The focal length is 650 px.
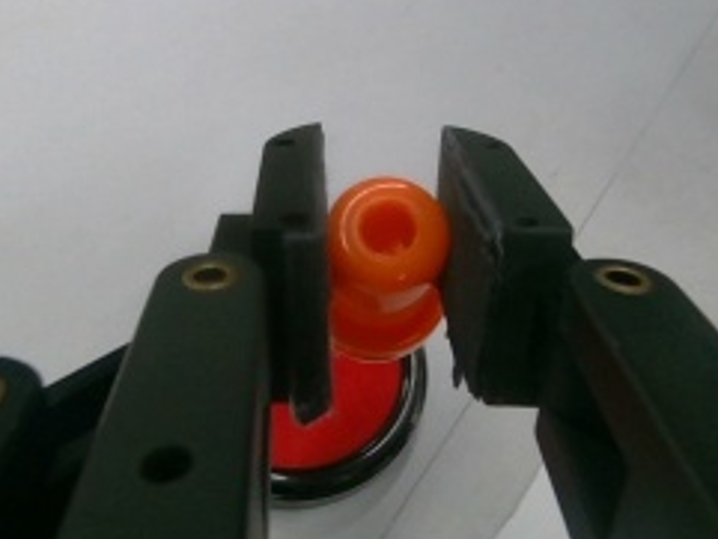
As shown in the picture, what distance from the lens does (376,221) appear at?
0.10 meters

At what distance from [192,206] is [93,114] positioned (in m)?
0.05

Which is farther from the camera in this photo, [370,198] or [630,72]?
[630,72]

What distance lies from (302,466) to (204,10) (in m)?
0.19

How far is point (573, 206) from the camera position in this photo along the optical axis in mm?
221

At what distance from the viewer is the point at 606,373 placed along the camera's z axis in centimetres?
6.7

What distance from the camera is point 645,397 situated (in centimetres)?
6.0

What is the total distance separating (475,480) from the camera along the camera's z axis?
6.50 inches

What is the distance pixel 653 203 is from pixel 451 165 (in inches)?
5.98

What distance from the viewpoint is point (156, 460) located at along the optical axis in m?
0.05

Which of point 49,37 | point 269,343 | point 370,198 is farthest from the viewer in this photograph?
point 49,37

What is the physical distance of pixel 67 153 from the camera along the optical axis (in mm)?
205

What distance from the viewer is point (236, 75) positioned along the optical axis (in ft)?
0.77

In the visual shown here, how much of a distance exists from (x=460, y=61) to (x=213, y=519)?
23.9cm

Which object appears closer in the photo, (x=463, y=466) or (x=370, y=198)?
(x=370, y=198)

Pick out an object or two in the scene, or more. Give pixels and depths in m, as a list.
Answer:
- orange stamp (385, 257): 0.099 m

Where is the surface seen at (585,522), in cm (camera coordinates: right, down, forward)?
(2.5, 2.8, 7.4)

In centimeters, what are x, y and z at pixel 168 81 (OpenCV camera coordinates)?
(-7.0, -6.8, 22.9)
